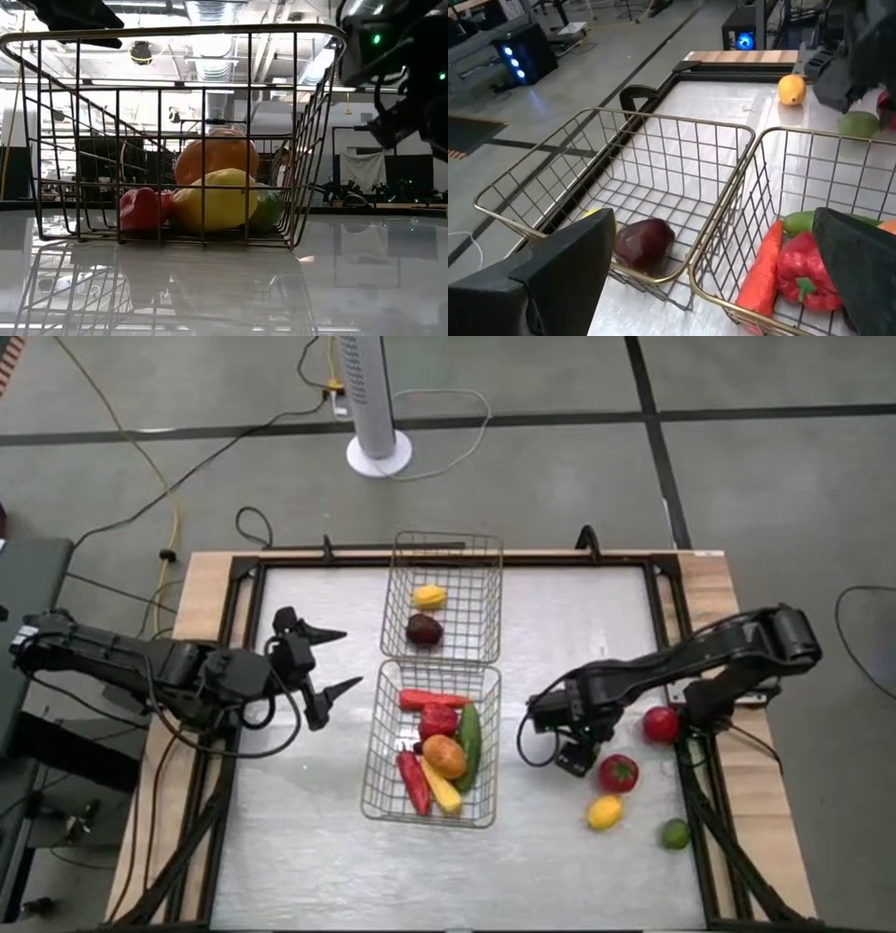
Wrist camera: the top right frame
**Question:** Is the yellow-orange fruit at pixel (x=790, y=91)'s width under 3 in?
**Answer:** Yep

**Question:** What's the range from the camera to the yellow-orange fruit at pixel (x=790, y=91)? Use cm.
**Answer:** Maybe 59.6 cm.

